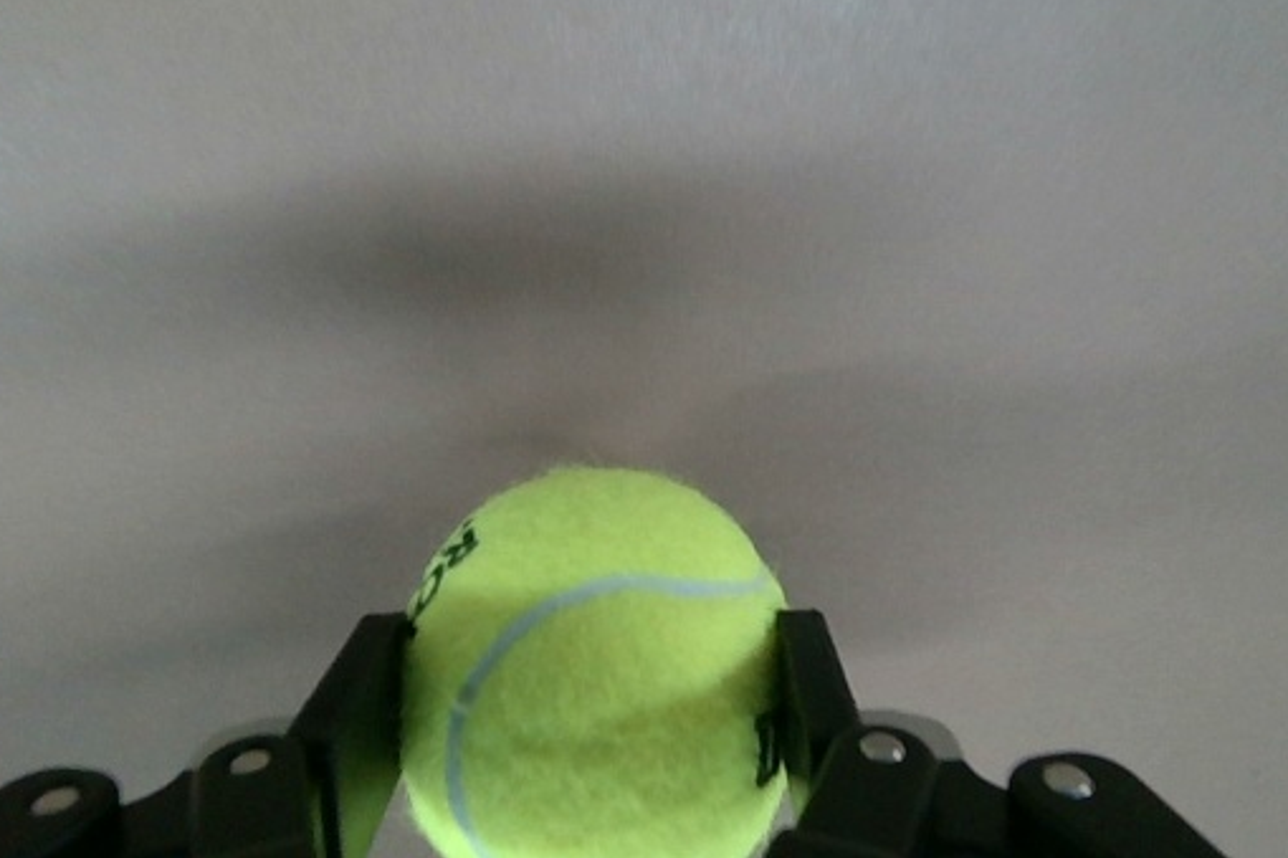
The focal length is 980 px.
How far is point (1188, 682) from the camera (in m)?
0.225
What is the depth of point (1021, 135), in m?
0.200
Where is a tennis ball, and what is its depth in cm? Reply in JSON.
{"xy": [593, 677], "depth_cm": 13.3}
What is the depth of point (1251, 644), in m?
0.223
